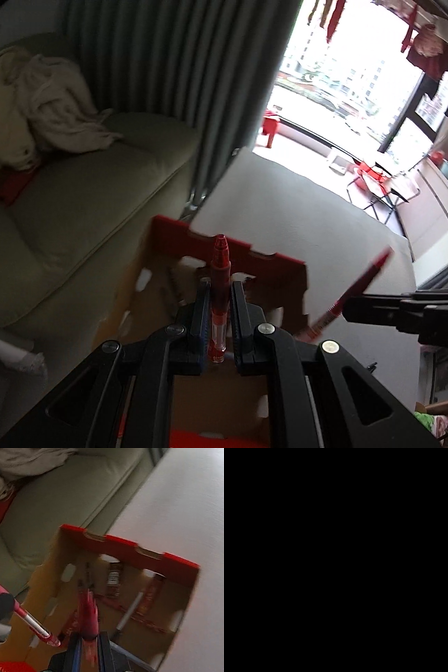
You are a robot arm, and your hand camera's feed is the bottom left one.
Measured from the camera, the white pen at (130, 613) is 311 mm away.
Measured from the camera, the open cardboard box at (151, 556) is 279 mm away.
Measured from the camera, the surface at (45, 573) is 334 mm away.
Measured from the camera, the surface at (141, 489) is 428 mm away.
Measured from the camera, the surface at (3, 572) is 581 mm away.
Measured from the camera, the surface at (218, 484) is 377 mm away.
